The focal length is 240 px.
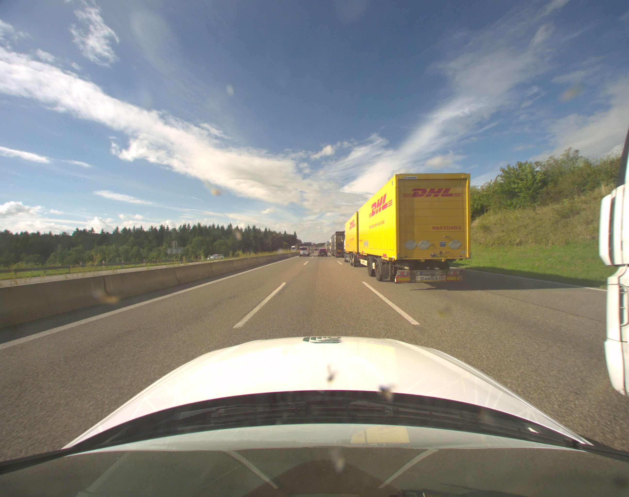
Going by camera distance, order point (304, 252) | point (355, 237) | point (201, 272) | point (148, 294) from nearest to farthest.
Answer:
point (148, 294), point (201, 272), point (355, 237), point (304, 252)

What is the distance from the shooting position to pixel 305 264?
2295 cm

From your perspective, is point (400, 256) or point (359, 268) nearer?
point (400, 256)

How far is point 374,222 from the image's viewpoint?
11.2 m

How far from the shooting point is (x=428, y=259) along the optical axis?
26.2 ft

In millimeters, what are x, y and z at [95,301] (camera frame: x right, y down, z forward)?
(-6408, 1544, 6747)

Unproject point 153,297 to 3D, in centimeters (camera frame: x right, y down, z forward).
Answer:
(-537, 161, 762)

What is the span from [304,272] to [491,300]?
10.1 metres

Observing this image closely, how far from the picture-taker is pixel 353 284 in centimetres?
977

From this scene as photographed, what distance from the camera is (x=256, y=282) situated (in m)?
10.7

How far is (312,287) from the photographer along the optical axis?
918 centimetres

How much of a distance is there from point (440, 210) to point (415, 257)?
1.82 m

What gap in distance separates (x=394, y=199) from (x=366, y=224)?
4913 millimetres

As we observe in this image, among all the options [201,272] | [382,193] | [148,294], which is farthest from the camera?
[201,272]

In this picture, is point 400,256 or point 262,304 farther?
point 400,256

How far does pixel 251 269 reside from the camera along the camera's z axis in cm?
1769

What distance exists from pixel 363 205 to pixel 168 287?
10.6 metres

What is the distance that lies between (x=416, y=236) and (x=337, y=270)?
8193 millimetres

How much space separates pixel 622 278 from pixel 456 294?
5976mm

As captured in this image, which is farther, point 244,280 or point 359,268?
point 359,268

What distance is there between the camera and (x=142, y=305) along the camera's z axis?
6.51m

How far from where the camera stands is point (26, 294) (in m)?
5.36

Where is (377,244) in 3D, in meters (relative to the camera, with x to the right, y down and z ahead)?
(2.66, -0.14, 10.74)
